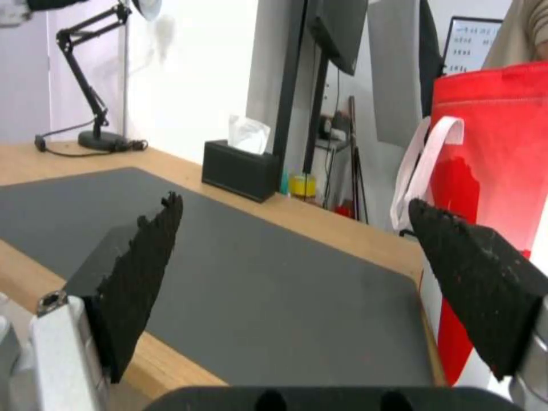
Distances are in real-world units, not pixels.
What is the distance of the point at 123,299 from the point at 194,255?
427mm

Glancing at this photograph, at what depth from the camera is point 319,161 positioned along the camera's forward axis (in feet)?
7.11

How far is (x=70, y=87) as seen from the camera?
119.7cm

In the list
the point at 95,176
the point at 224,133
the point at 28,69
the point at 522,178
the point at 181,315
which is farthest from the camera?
the point at 28,69

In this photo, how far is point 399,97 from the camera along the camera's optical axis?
1.72 meters

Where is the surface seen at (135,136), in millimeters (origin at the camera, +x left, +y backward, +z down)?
(584, -1165, -217)

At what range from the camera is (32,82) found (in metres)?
1.25

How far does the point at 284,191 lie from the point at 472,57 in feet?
6.96

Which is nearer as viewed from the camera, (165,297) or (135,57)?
(165,297)

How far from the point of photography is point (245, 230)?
0.62 meters

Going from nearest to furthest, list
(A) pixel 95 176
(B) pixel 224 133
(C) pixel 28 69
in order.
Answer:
(A) pixel 95 176
(B) pixel 224 133
(C) pixel 28 69

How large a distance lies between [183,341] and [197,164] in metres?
0.72

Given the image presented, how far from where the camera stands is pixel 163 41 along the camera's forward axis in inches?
40.64

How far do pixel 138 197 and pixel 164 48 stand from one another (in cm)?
58.6

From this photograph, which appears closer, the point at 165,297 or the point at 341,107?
the point at 165,297

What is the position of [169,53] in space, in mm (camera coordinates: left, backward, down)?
(387, -1030, -425)

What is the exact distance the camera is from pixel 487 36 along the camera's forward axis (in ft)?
7.32

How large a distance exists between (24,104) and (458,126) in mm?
1646

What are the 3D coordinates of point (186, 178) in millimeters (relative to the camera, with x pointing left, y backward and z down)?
(262, -838, -60)

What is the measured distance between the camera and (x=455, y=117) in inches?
12.83

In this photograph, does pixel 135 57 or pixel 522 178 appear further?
pixel 135 57

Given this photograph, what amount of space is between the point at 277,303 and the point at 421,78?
156.1 cm

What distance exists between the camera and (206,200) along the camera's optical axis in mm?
724
